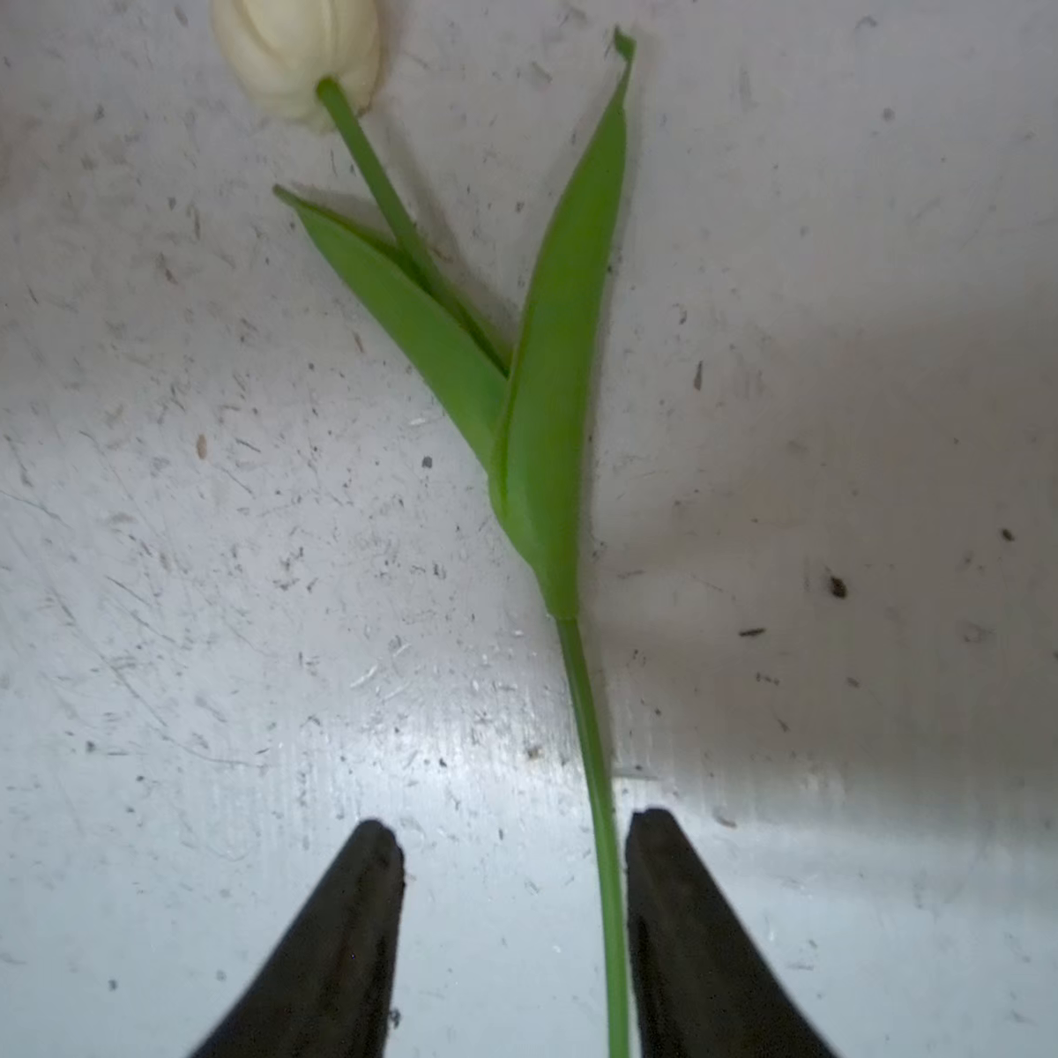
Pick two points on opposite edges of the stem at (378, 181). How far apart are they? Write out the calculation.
Physical size ≈ 6.5 cm
Edges: (319, 83), (468, 331)
Apparent size = √((468 − 319)² + (331 − 83)²) = 289 px
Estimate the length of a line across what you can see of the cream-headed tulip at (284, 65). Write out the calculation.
Physical size ≈ 3.5 cm
Edges: (230, 65), (379, 65)
Apparent size = 379 − 230 = 149 px
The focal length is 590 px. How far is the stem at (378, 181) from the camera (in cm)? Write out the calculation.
Depth = focal length × physical size ÷ apparent size = 590 × 6.5 ÷ 289 = 13.3 cm
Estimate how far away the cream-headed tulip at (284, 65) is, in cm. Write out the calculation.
Depth = focal length × physical size ÷ apparent size = 590 × 3.5 ÷ 149 = 13.9 cm
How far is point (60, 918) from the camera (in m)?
0.186
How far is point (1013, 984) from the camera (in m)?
0.120
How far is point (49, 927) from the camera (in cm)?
18.7
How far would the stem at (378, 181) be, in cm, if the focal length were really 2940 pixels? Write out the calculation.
Depth = focal length × physical size ÷ apparent size = 2940 × 6.5 ÷ 289 = 66.1 cm
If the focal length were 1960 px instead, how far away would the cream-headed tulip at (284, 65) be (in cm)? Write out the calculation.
Depth = focal length × physical size ÷ apparent size = 1960 × 3.5 ÷ 149 = 46.0 cm
